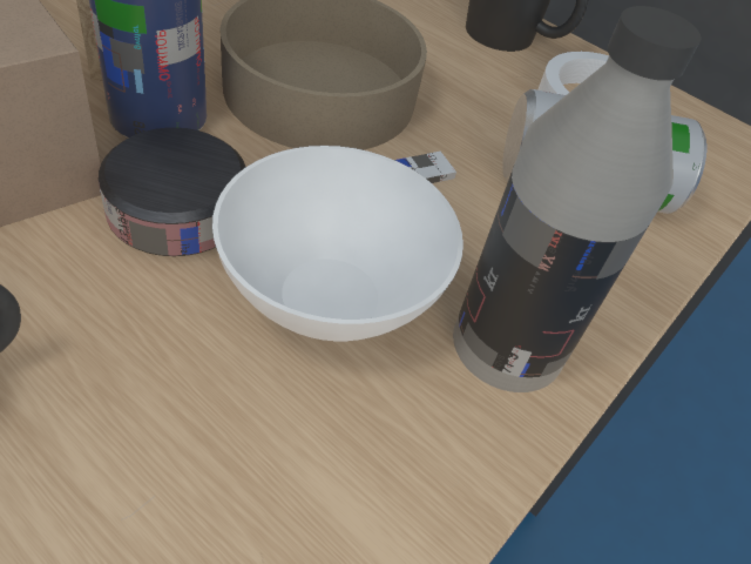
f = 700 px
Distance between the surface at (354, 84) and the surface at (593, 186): 316 mm
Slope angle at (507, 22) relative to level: 86 deg
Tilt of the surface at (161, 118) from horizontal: 90 deg
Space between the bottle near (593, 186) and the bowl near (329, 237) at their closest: 9 mm
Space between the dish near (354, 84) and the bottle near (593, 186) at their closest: 152 mm
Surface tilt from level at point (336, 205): 56 deg
